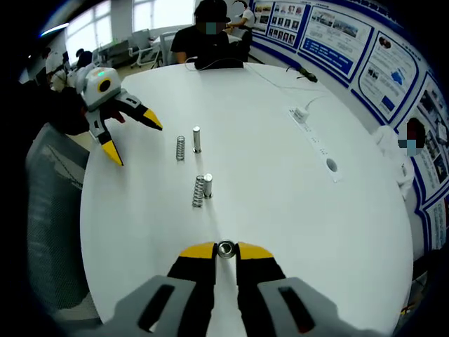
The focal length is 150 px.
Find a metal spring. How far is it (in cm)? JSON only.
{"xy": [197, 203], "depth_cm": 22.8}
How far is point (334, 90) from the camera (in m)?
1.45
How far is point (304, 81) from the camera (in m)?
0.63
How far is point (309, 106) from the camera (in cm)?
46.3
